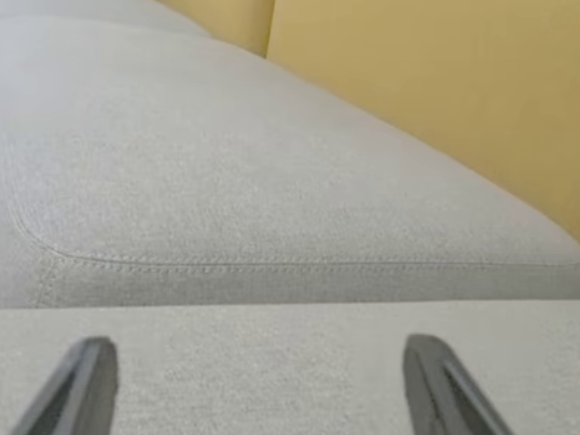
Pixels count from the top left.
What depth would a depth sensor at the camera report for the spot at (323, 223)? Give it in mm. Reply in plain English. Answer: It's about 584 mm away.
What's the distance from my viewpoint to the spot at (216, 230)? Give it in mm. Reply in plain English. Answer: The spot at (216, 230) sits about 536 mm away.
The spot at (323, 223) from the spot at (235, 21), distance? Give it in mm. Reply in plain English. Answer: They're about 1214 mm apart.
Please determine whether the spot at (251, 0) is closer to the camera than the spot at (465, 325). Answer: no
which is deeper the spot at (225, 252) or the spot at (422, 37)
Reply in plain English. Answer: Looks like the spot at (422, 37).
